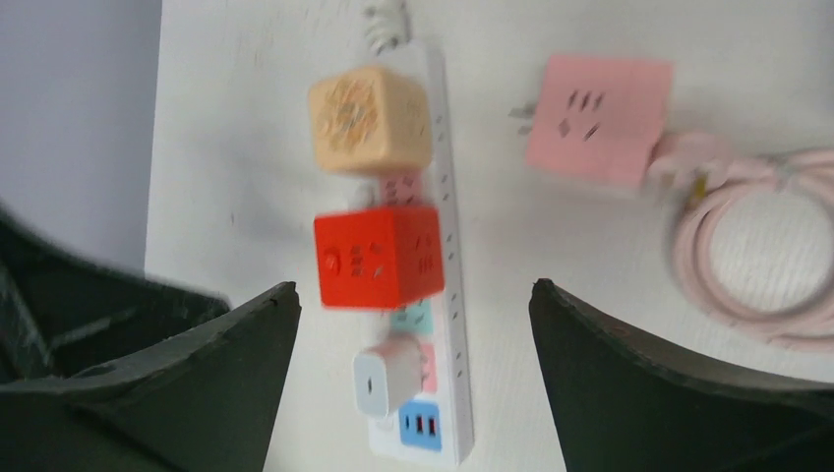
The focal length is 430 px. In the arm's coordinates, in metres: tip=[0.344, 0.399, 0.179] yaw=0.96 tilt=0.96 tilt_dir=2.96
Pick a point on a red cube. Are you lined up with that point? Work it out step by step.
Red cube: pixel (379, 256)
Where the gripper would land, going straight down: (540, 252)
Offset right in the picture ≈ -0.066 m
Offset up in the picture ≈ 0.002 m
Picture right, in the arm's axes = (cos(yaw), sin(yaw)) = (cos(0.96), sin(0.96)) = (0.574, 0.819)
Picture up, in the arm's axes = (-sin(yaw), cos(yaw)) = (-0.819, 0.574)
Move = offset right * picture right + offset up * picture up = -0.066 * (0.574, 0.819) + 0.002 * (-0.819, 0.574) = (-0.040, -0.053) m
Target = tip + move = (0.344, 0.399) + (-0.040, -0.053) = (0.304, 0.346) m
Length of the move = sqrt((-0.040)^2 + (-0.053)^2) = 0.066 m
Lined up (within 0.02 m)? 0.066 >= 0.02, so no
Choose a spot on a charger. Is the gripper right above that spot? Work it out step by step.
Charger: pixel (387, 378)
Where the gripper would land, going straight down: (540, 252)
Offset right in the picture ≈ -0.075 m
Offset up in the picture ≈ -0.077 m
Picture right, in the arm's axes = (cos(yaw), sin(yaw)) = (cos(0.96), sin(0.96)) = (0.574, 0.819)
Picture up, in the arm's axes = (-sin(yaw), cos(yaw)) = (-0.819, 0.574)
Move = offset right * picture right + offset up * picture up = -0.075 * (0.574, 0.819) + (-0.077) * (-0.819, 0.574) = (0.020, -0.106) m
Target = tip + move = (0.344, 0.399) + (0.020, -0.106) = (0.364, 0.293) m
Length of the move = sqrt(0.020^2 + (-0.106)^2) = 0.108 m
Lined up (within 0.02 m)? 0.108 >= 0.02, so no
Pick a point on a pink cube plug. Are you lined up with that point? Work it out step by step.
Pink cube plug: pixel (599, 118)
Where the gripper would land, going straight down: (540, 252)
Offset right in the picture ≈ 0.044 m
Offset up in the picture ≈ 0.071 m
Picture right, in the arm's axes = (cos(yaw), sin(yaw)) = (cos(0.96), sin(0.96)) = (0.574, 0.819)
Picture up, in the arm's axes = (-sin(yaw), cos(yaw)) = (-0.819, 0.574)
Move = offset right * picture right + offset up * picture up = 0.044 * (0.574, 0.819) + 0.071 * (-0.819, 0.574) = (-0.033, 0.077) m
Target = tip + move = (0.344, 0.399) + (-0.033, 0.077) = (0.311, 0.476) m
Length of the move = sqrt((-0.033)^2 + 0.077^2) = 0.084 m
Lined up (within 0.02 m)? 0.084 >= 0.02, so no
